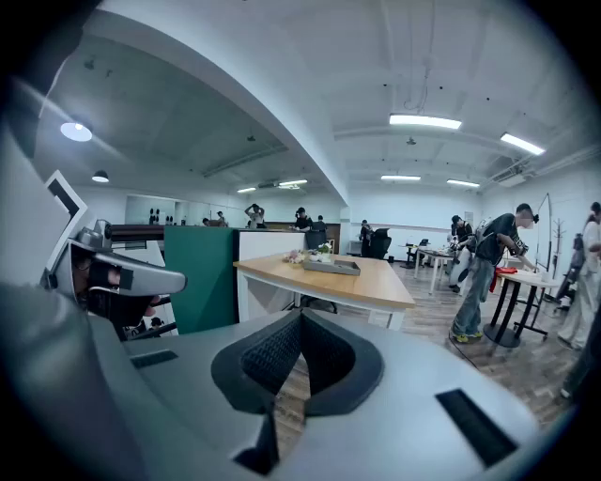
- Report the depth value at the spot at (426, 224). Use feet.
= 13.6
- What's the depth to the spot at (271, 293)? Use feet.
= 4.2
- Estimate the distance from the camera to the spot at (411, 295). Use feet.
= 6.7
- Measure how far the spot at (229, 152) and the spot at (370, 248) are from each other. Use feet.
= 15.7
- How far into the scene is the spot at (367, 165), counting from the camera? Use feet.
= 14.1
